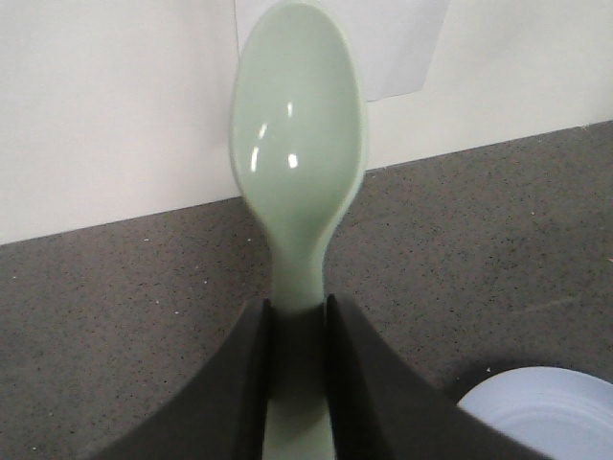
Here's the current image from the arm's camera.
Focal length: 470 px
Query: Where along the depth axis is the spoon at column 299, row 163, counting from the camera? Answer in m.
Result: Its depth is about 0.107 m.
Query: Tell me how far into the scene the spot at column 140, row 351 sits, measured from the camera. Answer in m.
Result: Around 0.456 m.
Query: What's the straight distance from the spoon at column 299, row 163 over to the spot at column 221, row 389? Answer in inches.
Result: That's roughly 2.0 in.
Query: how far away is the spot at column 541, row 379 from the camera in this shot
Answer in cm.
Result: Close to 40.9 cm.
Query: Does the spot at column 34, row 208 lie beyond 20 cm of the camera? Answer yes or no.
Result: Yes.
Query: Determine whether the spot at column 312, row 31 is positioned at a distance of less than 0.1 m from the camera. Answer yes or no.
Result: No.
